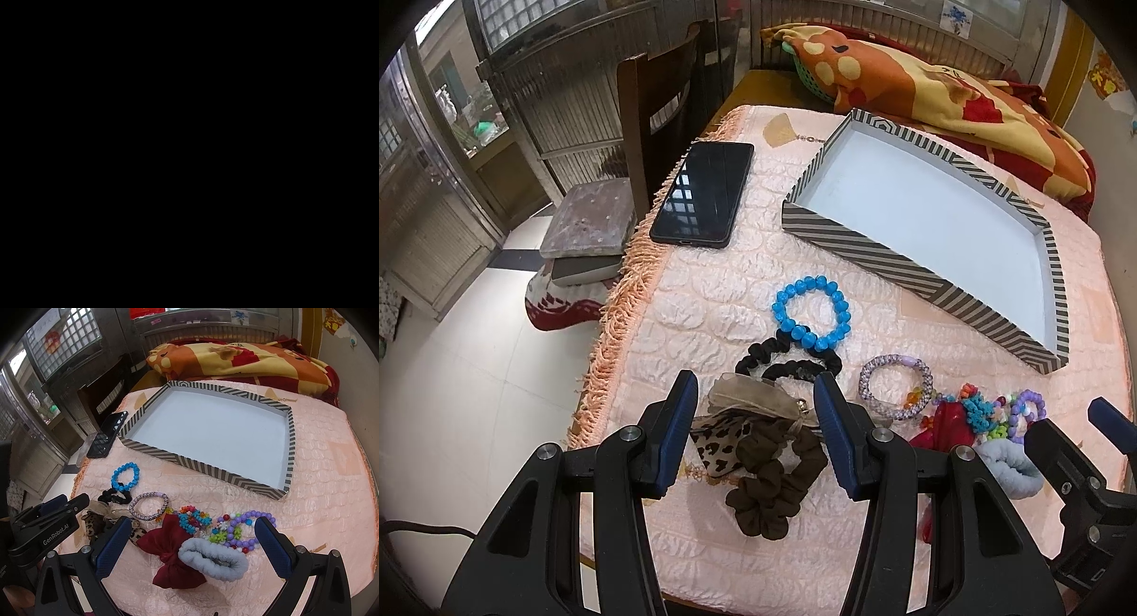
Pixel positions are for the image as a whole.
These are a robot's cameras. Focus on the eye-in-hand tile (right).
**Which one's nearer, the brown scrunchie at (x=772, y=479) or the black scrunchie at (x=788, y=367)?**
The brown scrunchie.

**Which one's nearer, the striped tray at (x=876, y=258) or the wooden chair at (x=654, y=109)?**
The striped tray.

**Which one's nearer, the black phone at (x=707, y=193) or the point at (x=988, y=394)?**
The point at (x=988, y=394).

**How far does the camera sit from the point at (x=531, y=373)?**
Roughly 97.7 centimetres.

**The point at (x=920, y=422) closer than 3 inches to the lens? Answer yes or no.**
No.

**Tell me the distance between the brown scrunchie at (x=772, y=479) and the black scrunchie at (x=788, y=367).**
Roughly 7.3 centimetres.

